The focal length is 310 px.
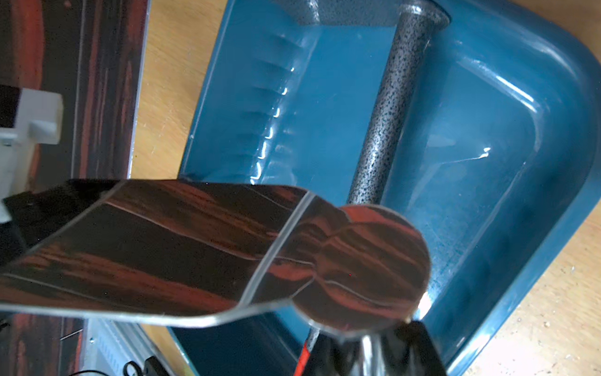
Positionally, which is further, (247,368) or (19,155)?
(247,368)

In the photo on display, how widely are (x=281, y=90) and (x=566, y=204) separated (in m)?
0.23

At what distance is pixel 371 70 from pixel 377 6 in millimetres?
55

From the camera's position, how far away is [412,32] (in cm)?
16.6

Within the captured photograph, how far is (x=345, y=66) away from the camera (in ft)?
0.81

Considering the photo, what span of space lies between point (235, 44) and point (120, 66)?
36.3cm

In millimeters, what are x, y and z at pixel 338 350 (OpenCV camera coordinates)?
(10, 38, 81)

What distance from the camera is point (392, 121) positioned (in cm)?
18.1

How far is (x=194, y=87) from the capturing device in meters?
0.39

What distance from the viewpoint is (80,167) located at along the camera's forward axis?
573mm

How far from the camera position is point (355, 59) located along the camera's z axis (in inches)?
9.40

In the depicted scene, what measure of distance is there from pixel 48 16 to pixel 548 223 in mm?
574

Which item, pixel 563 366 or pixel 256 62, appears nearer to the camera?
pixel 563 366

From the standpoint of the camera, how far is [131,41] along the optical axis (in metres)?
0.52

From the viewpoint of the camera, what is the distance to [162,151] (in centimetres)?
45.8

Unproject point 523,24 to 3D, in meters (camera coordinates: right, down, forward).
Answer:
(0.097, -0.066, 0.117)

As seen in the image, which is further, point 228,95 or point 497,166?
point 228,95
